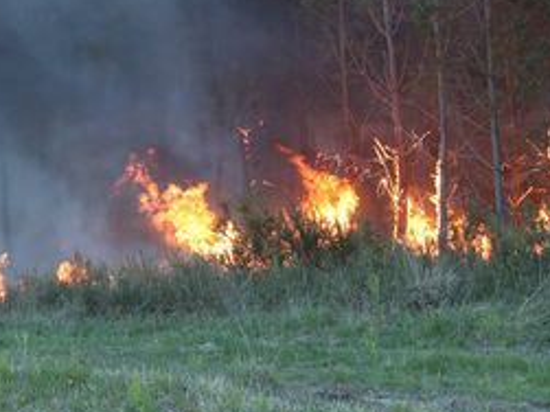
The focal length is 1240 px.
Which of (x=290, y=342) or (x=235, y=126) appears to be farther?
(x=235, y=126)

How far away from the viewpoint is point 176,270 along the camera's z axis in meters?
17.8

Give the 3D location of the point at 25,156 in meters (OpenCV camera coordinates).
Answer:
(-7.48, -1.48, 36.83)

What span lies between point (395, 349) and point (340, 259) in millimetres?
5138

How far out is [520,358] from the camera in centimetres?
1146

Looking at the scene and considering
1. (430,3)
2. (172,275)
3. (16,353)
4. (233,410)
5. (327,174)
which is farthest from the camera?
(327,174)

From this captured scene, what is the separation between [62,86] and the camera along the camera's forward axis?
1429 inches

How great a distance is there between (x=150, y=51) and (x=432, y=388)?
2688 centimetres

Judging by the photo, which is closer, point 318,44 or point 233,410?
point 233,410

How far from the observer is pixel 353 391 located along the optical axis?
990 cm

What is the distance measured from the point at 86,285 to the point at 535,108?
13.0 meters

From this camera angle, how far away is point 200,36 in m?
35.3

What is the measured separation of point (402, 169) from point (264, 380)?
15.9 m

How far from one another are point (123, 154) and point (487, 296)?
23033 mm

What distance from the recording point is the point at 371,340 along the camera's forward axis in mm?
12777

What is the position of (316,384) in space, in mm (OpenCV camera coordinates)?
(349, 1501, 10404)

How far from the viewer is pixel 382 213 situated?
29.7 metres

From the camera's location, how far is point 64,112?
3659 centimetres

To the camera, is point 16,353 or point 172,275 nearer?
point 16,353

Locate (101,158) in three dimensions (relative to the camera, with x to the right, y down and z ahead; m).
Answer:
(-5.17, -1.41, 36.77)

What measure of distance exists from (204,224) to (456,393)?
18.3m

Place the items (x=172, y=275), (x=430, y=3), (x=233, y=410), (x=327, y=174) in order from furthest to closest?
(x=327, y=174) > (x=430, y=3) > (x=172, y=275) > (x=233, y=410)

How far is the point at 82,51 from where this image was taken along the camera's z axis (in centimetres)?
3553
